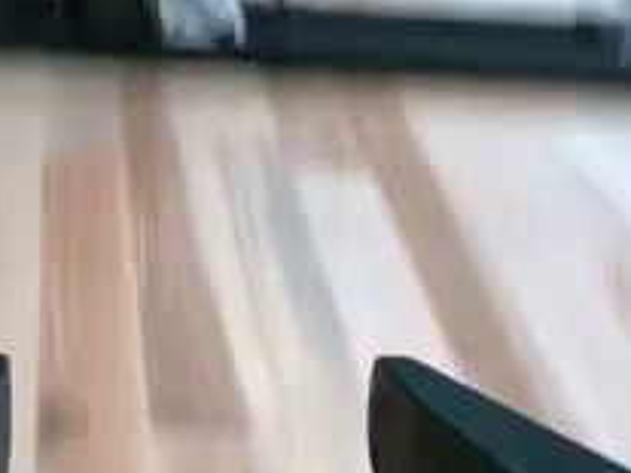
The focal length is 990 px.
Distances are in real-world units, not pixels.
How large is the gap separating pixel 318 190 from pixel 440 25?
0.689ft

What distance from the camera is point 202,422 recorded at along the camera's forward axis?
37.8 centimetres

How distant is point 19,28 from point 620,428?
1.257 ft

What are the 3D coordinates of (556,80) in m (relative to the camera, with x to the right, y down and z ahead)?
(0.148, -0.100, 0.681)

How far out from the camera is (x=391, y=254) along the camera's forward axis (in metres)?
0.492

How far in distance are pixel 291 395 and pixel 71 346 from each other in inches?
3.56

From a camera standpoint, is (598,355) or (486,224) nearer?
(598,355)

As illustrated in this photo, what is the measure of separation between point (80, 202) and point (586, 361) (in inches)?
9.39

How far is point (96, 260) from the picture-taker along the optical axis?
44.2 cm

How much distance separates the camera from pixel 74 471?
345 millimetres

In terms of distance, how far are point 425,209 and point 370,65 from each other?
0.149 metres

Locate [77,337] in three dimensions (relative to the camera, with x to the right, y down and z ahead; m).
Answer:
(-0.098, 0.042, 0.399)

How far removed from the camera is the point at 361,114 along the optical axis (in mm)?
602

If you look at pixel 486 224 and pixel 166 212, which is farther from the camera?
pixel 486 224

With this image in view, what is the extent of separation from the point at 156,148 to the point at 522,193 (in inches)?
7.76

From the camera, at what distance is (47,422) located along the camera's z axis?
35.9 centimetres

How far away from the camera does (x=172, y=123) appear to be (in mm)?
550

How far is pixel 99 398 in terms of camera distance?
376 millimetres

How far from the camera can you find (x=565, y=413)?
429mm

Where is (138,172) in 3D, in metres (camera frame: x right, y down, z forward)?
(-0.092, -0.033, 0.506)
